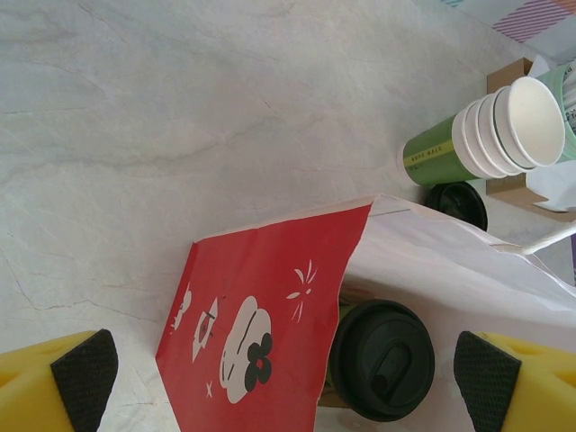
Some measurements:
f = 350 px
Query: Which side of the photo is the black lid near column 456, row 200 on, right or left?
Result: right
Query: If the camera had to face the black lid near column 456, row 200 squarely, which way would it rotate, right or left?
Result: right
